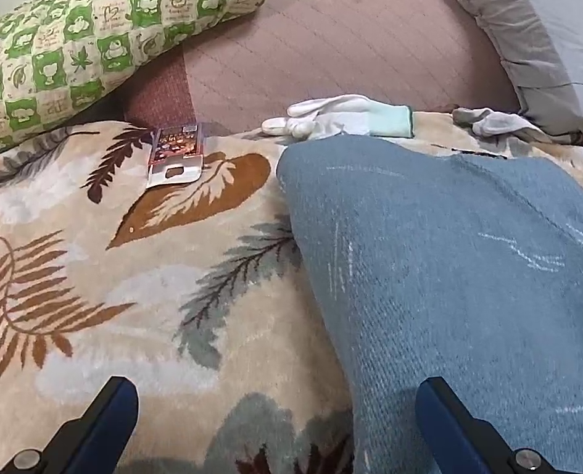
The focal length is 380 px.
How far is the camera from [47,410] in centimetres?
17.2

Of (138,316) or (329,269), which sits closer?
(329,269)

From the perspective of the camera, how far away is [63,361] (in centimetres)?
20.1

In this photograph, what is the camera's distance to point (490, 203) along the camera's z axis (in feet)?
0.725

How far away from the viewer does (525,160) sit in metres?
0.267

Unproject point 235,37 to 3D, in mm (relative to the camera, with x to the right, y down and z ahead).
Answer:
(-66, -250, 421)

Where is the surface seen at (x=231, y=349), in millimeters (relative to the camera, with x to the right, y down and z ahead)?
(-35, 65, 212)

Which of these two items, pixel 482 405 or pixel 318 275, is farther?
pixel 318 275

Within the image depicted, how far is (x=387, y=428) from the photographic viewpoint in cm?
11.7

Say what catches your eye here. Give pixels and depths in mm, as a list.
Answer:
- small printed card packet (177, 156): 375 mm
- folded garment (479, 298): 151 mm
- pink quilted cushion (337, 45): 438 mm
- leaf-patterned cream fleece blanket (41, 286): 254 mm
- mint cuff (395, 121): 422 mm
- green-checked pillow (47, 57): 309 mm

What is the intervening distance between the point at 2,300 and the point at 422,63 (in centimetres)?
54.6

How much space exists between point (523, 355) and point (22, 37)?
0.512 m

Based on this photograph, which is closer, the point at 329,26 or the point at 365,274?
the point at 365,274

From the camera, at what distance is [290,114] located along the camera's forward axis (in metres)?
0.430

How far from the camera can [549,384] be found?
0.113m

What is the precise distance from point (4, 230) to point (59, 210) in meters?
0.066

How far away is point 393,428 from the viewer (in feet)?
0.379

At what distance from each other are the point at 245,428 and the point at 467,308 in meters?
0.122
